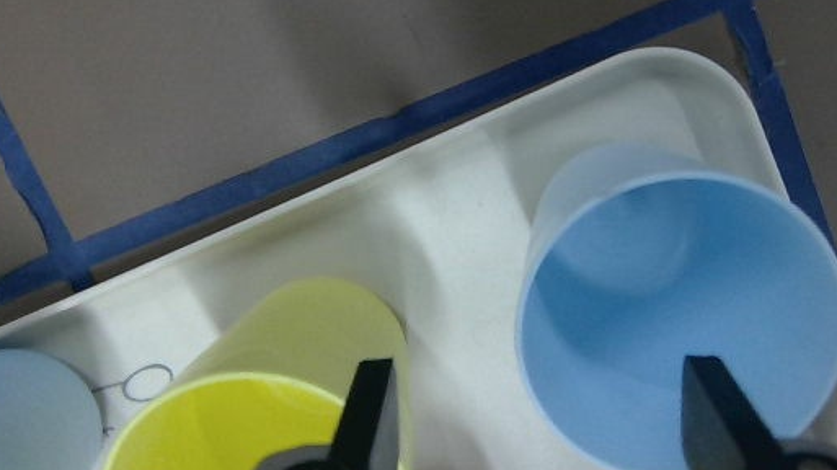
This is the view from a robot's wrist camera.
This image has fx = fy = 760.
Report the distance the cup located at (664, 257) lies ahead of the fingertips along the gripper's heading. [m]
Around 0.097 m forward.
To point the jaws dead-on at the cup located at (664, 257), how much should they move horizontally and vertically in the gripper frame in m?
Jog 0.050 m right and 0.002 m up.
